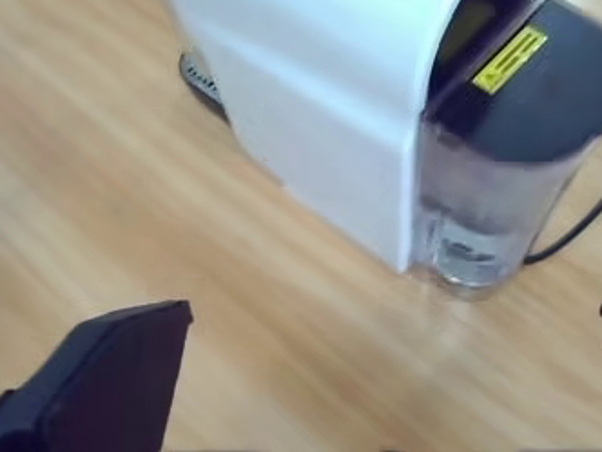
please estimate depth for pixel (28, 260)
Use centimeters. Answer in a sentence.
The picture puts pixel (28, 260) at a depth of 45.1 cm.

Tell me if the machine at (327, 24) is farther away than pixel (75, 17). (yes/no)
no

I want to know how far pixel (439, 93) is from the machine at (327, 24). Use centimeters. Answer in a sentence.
The 3D distance between pixel (439, 93) and the machine at (327, 24) comes to 6.0 cm.

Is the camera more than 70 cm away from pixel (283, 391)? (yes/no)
no

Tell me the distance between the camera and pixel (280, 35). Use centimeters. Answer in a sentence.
Looking through the camera, pixel (280, 35) is about 30.4 cm away.

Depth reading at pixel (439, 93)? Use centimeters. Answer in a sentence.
The distance between the lens and pixel (439, 93) is 26.1 cm.

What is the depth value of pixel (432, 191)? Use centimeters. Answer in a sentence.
The picture puts pixel (432, 191) at a depth of 29.9 cm.

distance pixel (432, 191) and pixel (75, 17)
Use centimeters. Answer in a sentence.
A straight line from pixel (432, 191) to pixel (75, 17) would be 42.5 cm long.

